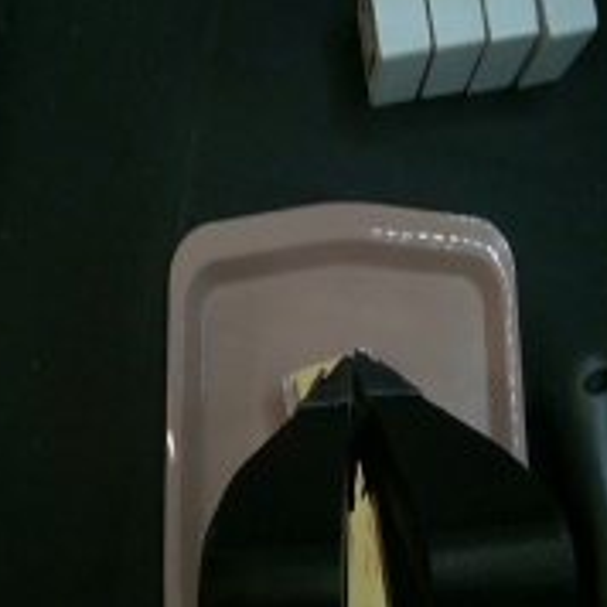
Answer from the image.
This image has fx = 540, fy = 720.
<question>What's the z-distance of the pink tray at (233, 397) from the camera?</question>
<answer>Close to 0.215 m.</answer>
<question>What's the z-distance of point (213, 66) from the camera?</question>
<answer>Close to 0.234 m.</answer>
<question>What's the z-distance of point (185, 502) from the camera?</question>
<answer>Close to 0.205 m.</answer>
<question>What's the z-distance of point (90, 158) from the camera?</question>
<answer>Close to 0.227 m.</answer>
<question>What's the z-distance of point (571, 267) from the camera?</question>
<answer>Close to 0.227 m.</answer>
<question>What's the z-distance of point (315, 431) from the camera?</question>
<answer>Close to 0.102 m.</answer>
